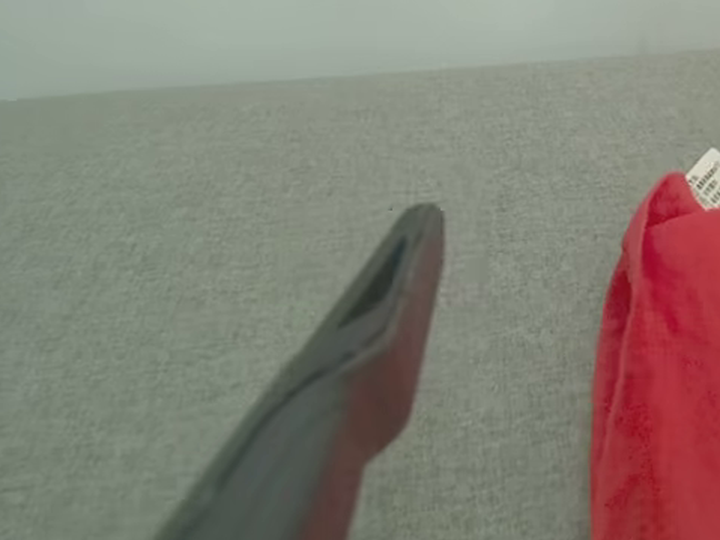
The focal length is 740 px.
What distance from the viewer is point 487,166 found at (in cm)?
25.9

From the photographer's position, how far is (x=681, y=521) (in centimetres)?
14.7

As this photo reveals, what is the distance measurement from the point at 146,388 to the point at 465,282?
87 millimetres

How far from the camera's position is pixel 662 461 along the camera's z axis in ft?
0.515

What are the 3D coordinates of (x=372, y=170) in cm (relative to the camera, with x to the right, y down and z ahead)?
(0.5, -3.6, 27.0)

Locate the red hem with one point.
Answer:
(662,415)

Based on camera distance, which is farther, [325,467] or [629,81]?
[629,81]

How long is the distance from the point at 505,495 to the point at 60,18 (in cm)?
44.5

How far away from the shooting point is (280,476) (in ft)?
0.250

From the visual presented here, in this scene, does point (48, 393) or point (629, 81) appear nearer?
point (48, 393)

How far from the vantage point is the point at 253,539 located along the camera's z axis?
72mm

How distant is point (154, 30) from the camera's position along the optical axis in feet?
1.631

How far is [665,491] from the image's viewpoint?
0.500 ft

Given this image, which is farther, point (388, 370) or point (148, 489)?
point (148, 489)

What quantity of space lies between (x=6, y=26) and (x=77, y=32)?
3.9 cm

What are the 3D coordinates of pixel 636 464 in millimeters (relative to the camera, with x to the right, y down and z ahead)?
(62, 45, 159)

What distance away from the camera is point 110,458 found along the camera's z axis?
0.196 metres

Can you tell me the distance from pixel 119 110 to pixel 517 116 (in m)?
0.176
